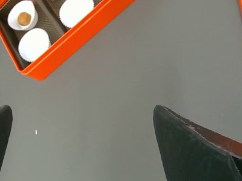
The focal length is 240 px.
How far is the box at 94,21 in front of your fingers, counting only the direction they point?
approximately 10.7 inches
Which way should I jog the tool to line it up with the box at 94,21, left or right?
right
